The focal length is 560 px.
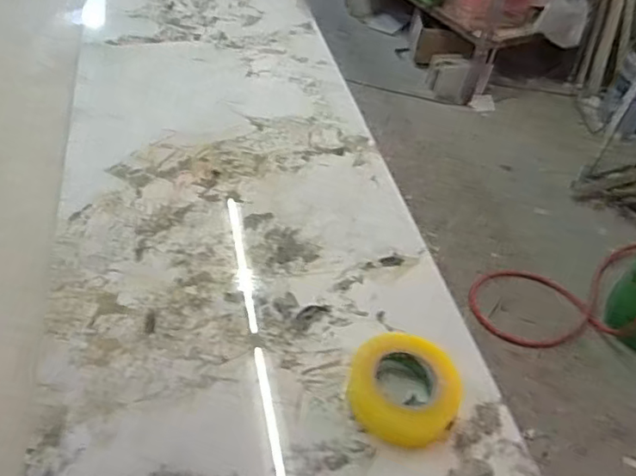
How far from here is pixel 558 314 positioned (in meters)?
2.097

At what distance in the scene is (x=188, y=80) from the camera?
1.231 m

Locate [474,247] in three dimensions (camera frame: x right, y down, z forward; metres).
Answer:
(0.595, 0.037, 2.297)

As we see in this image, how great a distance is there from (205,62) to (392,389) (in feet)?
2.927

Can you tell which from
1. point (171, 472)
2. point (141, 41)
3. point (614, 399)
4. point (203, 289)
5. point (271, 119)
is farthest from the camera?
point (614, 399)

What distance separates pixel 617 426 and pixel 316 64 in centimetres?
143.4

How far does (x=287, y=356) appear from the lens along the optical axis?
2.533 feet

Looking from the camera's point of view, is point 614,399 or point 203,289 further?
point 614,399

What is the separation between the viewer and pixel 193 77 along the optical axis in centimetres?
124.2

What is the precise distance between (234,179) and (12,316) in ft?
1.461

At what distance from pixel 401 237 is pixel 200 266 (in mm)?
337

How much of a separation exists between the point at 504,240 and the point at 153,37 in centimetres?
189.3

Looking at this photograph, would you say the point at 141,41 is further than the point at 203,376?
Yes

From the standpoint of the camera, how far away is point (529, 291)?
2.140 m

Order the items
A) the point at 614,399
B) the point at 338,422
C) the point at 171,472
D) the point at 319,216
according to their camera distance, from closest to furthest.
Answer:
1. the point at 171,472
2. the point at 338,422
3. the point at 319,216
4. the point at 614,399

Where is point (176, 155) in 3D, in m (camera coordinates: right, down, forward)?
(-0.273, -0.159, 1.046)

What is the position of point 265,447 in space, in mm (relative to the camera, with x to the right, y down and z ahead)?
(-66, 254, 678)

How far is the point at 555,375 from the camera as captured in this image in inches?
80.02

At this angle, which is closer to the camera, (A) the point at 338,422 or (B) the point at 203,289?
(A) the point at 338,422

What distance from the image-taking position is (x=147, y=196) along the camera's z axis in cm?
96.4

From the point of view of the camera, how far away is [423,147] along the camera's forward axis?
9.276ft

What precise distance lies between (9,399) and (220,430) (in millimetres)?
280

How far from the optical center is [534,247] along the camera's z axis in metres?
2.706
